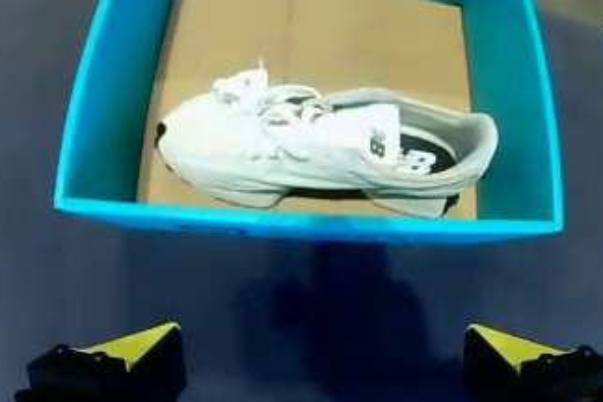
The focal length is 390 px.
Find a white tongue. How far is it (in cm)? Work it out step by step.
Position in the image: (367, 131)
Endpoints: (315, 134), (399, 134)
Apparent span = 399 - 315 = 84 px
True span ≈ 6.3 cm
Distance from the camera = focal length * true span / apparent span = 390 * 6.3 / 84 = 29.2 cm
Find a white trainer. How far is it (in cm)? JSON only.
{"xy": [252, 142], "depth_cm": 29.9}
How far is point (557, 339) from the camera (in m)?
0.382
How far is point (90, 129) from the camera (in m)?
0.259
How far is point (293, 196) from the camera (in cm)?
37.9
